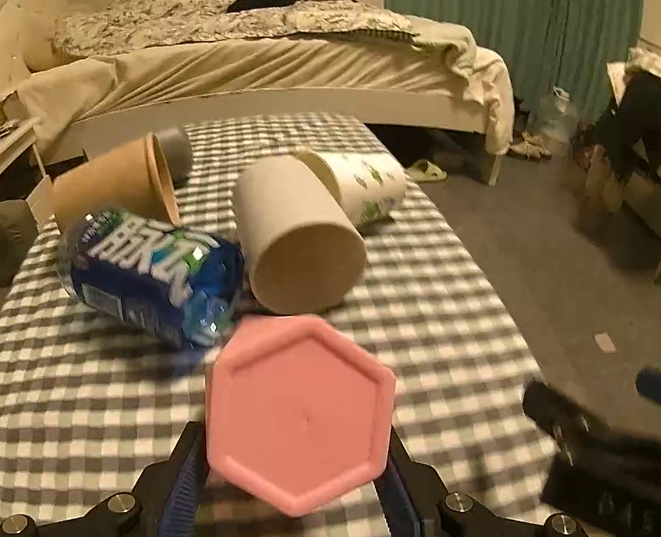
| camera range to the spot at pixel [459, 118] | 1354mm |
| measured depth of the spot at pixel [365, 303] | 251mm |
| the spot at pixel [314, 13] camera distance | 1101mm |
